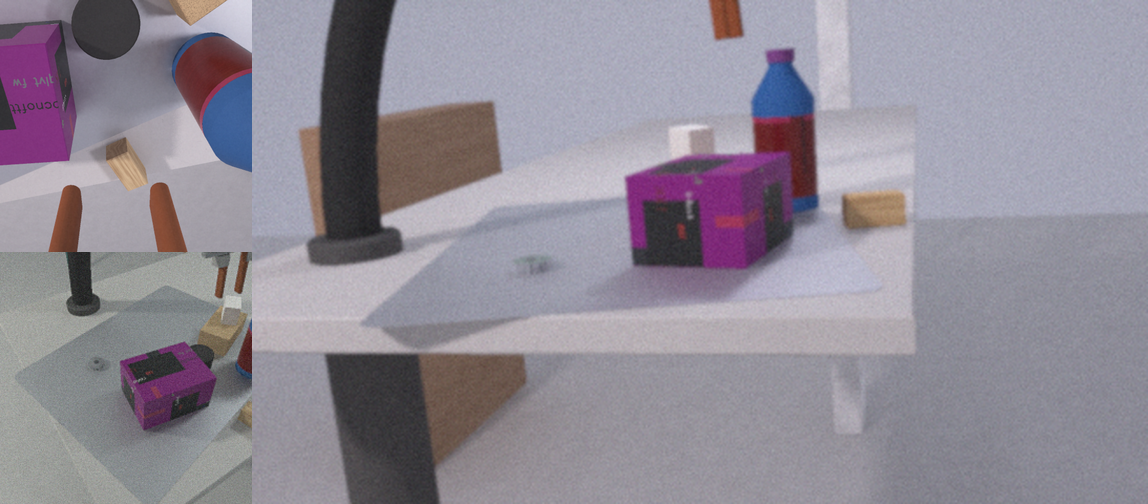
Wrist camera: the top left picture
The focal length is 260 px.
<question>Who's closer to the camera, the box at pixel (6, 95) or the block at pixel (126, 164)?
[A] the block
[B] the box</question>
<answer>[B]</answer>
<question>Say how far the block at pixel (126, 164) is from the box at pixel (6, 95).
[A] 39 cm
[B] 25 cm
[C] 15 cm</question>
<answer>[C]</answer>
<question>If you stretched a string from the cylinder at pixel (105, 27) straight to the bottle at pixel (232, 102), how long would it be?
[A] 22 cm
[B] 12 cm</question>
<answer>[B]</answer>
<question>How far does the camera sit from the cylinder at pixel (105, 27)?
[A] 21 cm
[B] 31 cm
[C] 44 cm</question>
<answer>[A]</answer>
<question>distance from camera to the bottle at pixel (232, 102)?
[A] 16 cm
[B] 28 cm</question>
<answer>[A]</answer>
